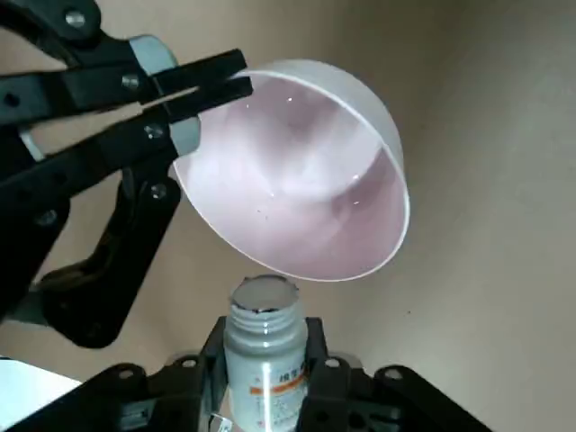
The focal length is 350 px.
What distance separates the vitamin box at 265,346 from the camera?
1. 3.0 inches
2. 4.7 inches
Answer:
2.
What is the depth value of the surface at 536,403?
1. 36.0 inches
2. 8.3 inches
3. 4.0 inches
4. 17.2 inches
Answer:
4.
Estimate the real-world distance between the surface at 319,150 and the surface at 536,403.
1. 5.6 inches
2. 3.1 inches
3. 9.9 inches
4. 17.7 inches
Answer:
4.
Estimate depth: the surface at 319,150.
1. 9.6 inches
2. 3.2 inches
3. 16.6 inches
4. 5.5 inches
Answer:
1.
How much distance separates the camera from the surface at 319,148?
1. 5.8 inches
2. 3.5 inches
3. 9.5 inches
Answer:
3.
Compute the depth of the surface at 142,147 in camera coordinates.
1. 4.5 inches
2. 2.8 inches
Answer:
1.
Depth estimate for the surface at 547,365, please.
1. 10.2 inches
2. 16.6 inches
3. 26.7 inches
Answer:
2.
